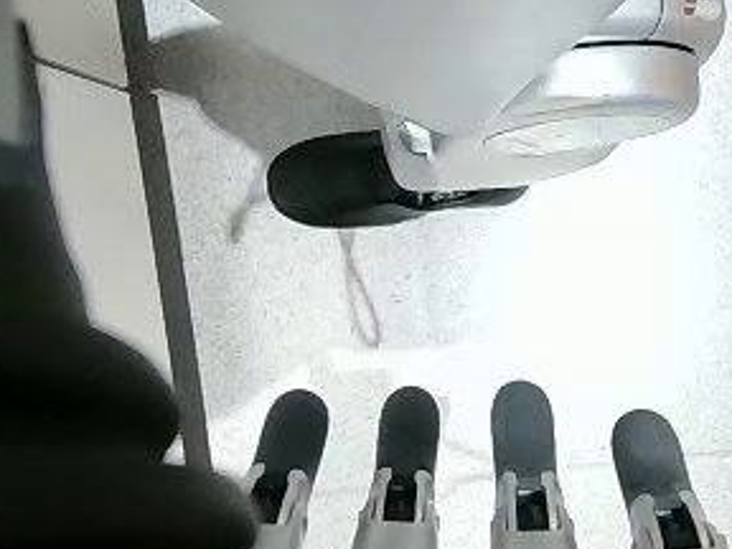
Query: what is distance of the spot at x=568, y=268 to the camera
Answer in inches. No need to be exact.
Result: About 23 inches
Query: Depth of the spot at x=385, y=377 from the viewer in inches? No need to be exact.
Result: About 24 inches
Query: What's the distance from my viewpoint to the spot at x=529, y=209 in inches? No need to be exact.
Result: About 23 inches
Query: I want to know how far the spot at x=235, y=296 is from the spot at x=364, y=405. Answer in inches. No need to be exact.
Result: About 5 inches
